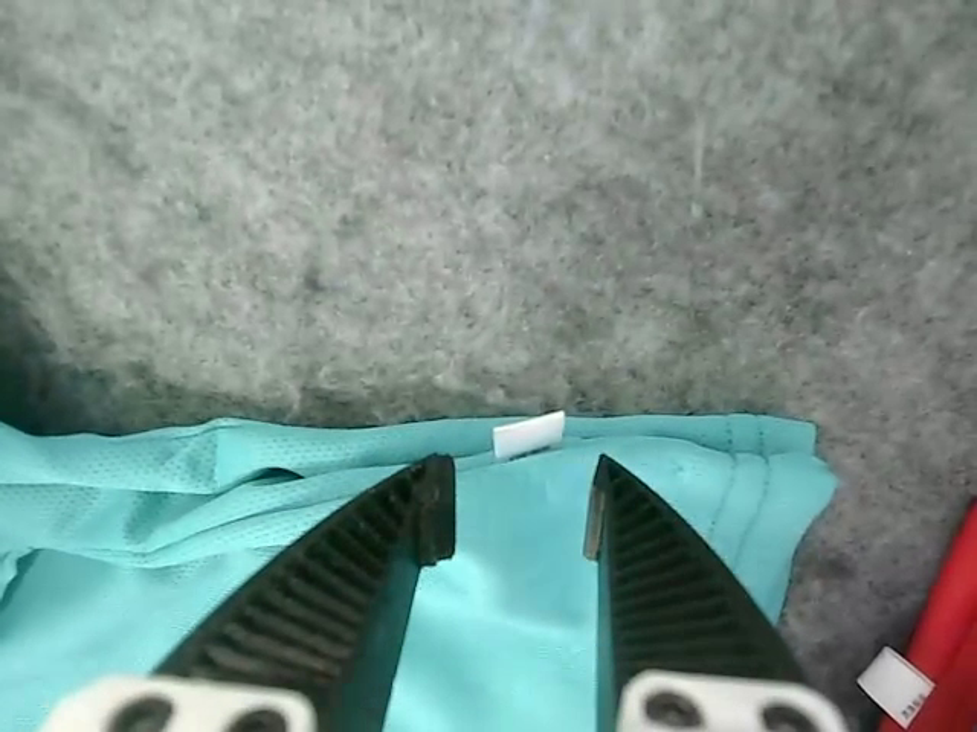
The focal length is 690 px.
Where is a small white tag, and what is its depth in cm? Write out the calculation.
Pixel: (527, 436)
Edge pixels: (493, 445), (564, 427)
Apparent size = sqrt((564 - 493)^2 + (445 - 427)^2) = 73 px
Actual size ≈ 1.6 cm
Distance = focal length * actual size / apparent size = 690 * 1.6 / 73 = 15.1 cm
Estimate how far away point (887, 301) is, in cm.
14.3
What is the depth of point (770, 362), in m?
0.149
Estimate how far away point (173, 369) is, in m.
0.150
